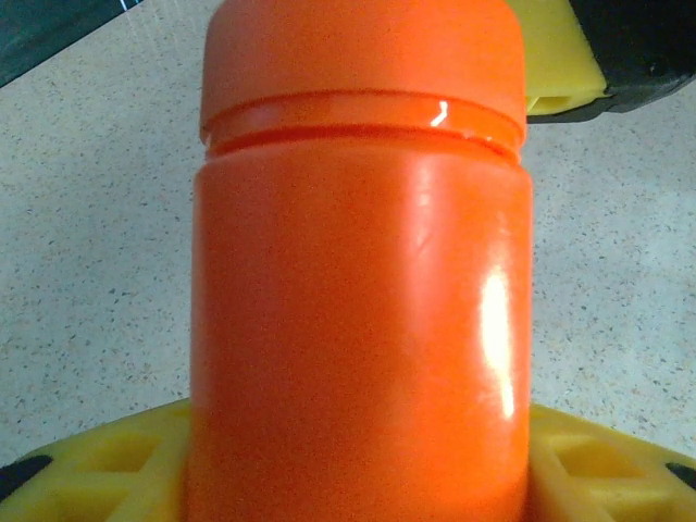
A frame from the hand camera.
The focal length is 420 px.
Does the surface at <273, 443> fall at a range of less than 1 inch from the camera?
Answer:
no
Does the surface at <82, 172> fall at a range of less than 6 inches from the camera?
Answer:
no
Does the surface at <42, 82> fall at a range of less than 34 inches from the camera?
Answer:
yes
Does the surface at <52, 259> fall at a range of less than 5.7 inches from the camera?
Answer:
no
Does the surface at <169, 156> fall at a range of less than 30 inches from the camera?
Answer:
yes
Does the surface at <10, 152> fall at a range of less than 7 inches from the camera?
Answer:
no
